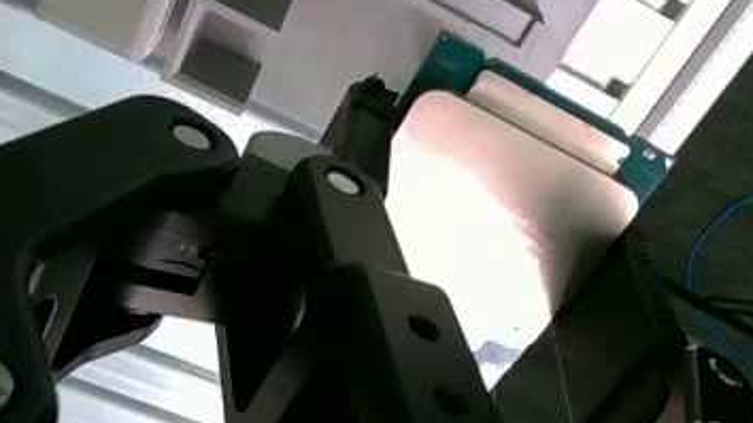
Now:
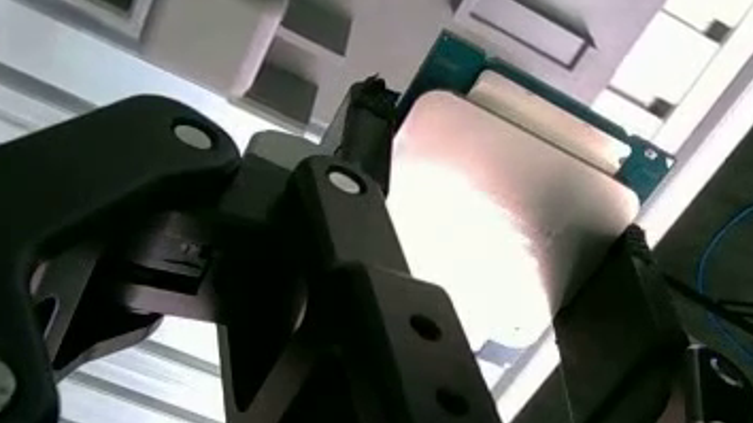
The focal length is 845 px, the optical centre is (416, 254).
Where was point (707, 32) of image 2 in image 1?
[661, 10]
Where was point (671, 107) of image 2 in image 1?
[626, 87]
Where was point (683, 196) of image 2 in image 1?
hidden
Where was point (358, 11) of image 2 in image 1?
out of view
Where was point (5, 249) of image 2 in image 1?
on the gripper
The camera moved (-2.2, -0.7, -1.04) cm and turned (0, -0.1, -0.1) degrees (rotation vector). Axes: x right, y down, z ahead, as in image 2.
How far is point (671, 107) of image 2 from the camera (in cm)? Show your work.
Same point in image 1: (626, 87)
Lens distortion: small
Without the rotation = (626, 87) rotated by (0, 0.1, 0.1) degrees = (628, 87)
Disparity in x = 628 - 671 = -43 px
Pixels from centre = 628 - 416 = 212 px
Depth = (focal length · move right - pixels from centre · move ahead) / disparity = (845 · (-2.2) - 212 · (-1.04)) / (-43) = (-1859 - (-220.48)) / (-43) = -1638.52 / (-43) = 38.1 cm
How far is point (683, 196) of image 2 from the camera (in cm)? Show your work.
Same point in image 1: hidden, so can't triangulate
Depth by eye ≈ 39.6 cm
